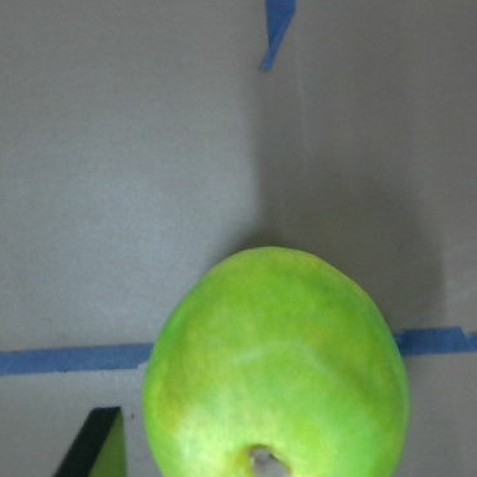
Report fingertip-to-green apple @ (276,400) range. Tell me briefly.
Approximately 1.2 cm.
